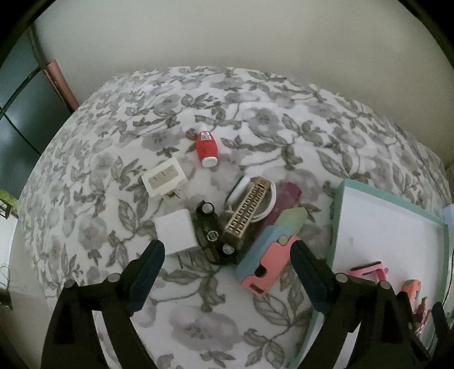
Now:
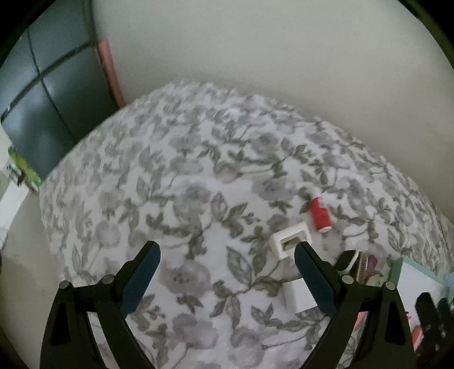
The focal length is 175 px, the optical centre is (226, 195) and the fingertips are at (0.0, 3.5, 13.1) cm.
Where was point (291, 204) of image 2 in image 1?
[177, 147]
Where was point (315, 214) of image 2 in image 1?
[198, 149]
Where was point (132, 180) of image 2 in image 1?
[68, 170]
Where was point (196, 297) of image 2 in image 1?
[97, 249]
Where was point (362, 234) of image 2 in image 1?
[273, 161]
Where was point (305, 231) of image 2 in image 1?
[175, 165]
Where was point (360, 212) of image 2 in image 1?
[270, 138]
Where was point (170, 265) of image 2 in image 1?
[84, 226]
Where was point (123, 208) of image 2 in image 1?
[62, 193]
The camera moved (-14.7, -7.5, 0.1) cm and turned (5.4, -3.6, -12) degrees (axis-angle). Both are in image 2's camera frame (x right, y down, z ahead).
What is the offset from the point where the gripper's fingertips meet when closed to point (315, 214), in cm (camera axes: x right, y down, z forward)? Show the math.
Match in image 1: (198, 149)
Lens distortion: too large to triangulate
Depth by eye ≈ 23.7 cm
Right of the camera ≈ 13.5 cm
Down from the camera ≈ 3.0 cm
From the fingertips = (right, down, depth) - fingertips = (13.5, 3.0, 23.7) - (0.0, 3.5, 13.1) = (13.5, -0.5, 10.6) cm
Would the fingertips close on that exact spot? no
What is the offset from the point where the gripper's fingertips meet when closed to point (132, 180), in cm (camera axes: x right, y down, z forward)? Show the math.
Match in image 1: (68, 170)
Lens distortion: too large to triangulate
Depth by eye ≈ 30.9 cm
Right of the camera ≈ -18.5 cm
Down from the camera ≈ -2.8 cm
From the fingertips = (right, down, depth) - fingertips = (-18.5, -2.8, 30.9) - (0.0, 3.5, 13.1) = (-18.5, -6.3, 17.8) cm
Would the fingertips close on that exact spot? no
